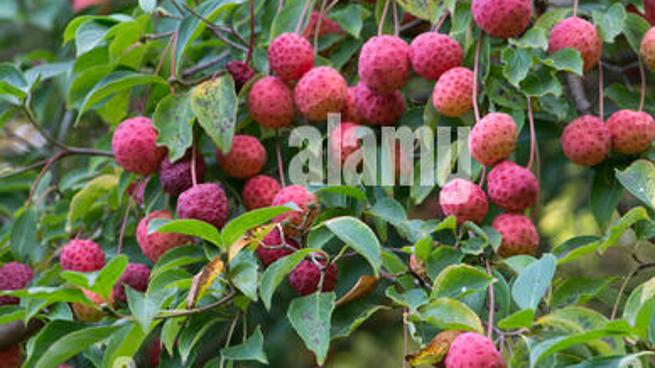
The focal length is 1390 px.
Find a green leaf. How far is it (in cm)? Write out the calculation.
Position in the image: (216, 110)
Endpoints: (211, 80), (223, 152)
Apparent size = √((223 - 211)² + (152 - 80)²) = 73 px
True size ≈ 2.9 cm
Depth = focal length · true size / apparent size = 1390 · 2.9 / 73 = 55.2 cm
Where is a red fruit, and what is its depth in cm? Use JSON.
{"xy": [475, 365], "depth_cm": 47.2}
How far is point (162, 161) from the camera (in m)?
0.56
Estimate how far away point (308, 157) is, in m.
0.57
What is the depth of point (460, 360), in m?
0.47
